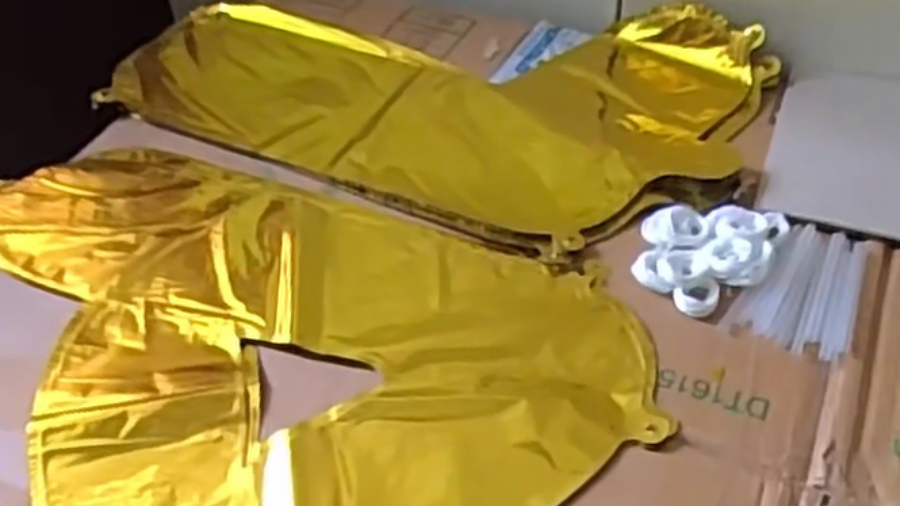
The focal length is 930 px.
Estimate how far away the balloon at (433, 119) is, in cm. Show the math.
Opposite edges: (91, 97), (763, 106)
True span ≈ 45.4 cm
Span in the image = √((763 − 91)² + (106 − 97)²) = 672 px
Depth = focal length × true span ÷ span in the image = 930 × 45.4 ÷ 672 = 62.8 cm
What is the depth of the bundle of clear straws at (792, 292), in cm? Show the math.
Opposite edges: (731, 304), (850, 344)
True span ≈ 6.6 cm
Span in the image = √((850 − 731)² + (344 − 304)²) = 126 px
Depth = focal length × true span ÷ span in the image = 930 × 6.6 ÷ 126 = 48.7 cm
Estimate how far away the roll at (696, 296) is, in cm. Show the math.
Opposite edges: (672, 297), (720, 297)
True span ≈ 2.5 cm
Span in the image = 720 − 672 = 48 px
Depth = focal length × true span ÷ span in the image = 930 × 2.5 ÷ 48 = 48.4 cm
